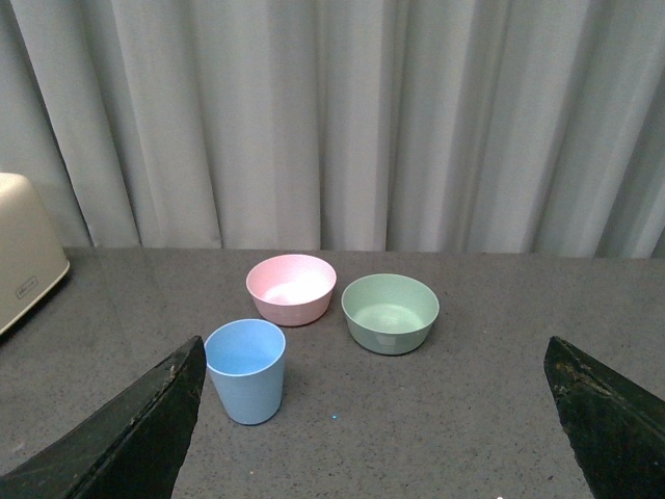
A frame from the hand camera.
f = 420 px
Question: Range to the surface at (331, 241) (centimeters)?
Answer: 75.0 cm

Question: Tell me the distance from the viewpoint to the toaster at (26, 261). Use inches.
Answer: 21.8 in

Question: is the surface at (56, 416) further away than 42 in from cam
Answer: no

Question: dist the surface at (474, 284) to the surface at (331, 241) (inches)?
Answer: 10.1 in

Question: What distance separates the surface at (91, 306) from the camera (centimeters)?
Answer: 58.9 cm

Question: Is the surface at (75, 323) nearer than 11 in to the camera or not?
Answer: no

